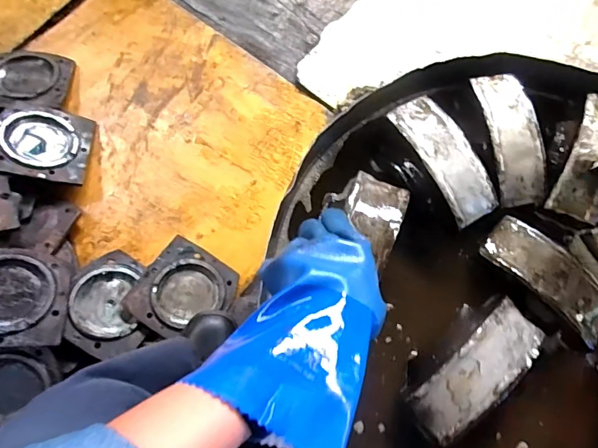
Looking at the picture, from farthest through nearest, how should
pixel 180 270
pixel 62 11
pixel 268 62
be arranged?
1. pixel 62 11
2. pixel 268 62
3. pixel 180 270

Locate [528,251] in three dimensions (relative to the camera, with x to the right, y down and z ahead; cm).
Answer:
(25.0, 3.0, 46.8)

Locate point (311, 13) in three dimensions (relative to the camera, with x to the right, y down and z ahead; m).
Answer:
(0.036, -0.491, 1.068)

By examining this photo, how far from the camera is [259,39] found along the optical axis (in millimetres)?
1058

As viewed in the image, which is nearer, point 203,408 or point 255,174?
point 203,408

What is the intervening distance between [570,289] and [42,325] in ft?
2.62

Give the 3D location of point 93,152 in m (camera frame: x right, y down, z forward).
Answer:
(-0.421, -0.150, 1.016)

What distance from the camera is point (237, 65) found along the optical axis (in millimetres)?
1045

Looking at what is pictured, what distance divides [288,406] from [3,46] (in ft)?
3.99

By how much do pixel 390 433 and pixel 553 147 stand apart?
1.251 feet

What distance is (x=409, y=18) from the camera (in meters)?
1.06

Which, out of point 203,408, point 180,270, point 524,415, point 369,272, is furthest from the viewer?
point 180,270

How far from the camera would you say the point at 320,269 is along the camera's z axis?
36.5cm

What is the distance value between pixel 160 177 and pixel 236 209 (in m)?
0.18

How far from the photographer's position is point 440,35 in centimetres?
104.4

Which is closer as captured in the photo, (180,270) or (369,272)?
(369,272)

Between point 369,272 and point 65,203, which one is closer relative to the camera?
point 369,272

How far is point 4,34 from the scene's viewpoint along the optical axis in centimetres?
117.8

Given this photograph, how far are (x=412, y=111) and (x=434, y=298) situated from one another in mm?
219

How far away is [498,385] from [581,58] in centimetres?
92.8

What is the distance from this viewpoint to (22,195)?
935 millimetres

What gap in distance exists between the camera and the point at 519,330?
44.8cm

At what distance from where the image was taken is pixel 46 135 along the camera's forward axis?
990 mm
